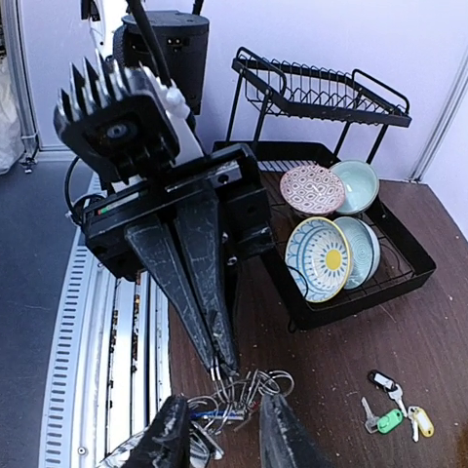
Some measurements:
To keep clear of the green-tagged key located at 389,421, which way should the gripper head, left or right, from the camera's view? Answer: left
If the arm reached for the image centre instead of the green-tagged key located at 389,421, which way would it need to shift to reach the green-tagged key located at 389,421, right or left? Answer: right
